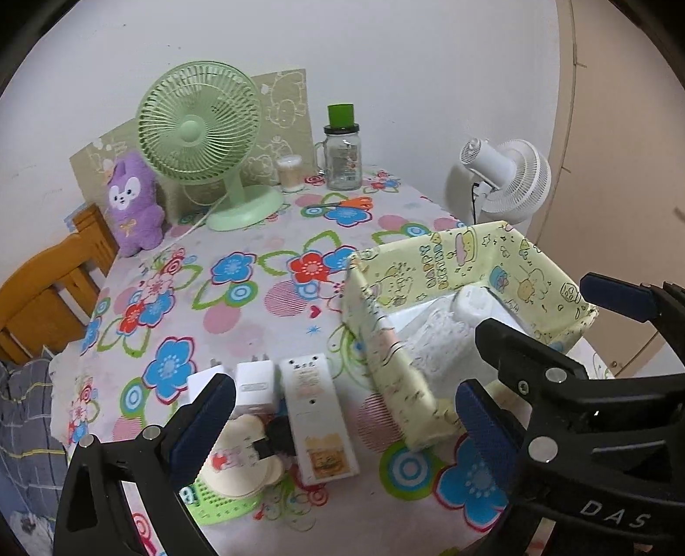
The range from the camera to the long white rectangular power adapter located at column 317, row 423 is 0.195 m.
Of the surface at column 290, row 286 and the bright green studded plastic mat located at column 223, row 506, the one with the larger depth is the surface at column 290, row 286.
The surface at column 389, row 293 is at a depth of 0.261 m.
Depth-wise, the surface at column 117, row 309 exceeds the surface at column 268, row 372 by 0.114 m.
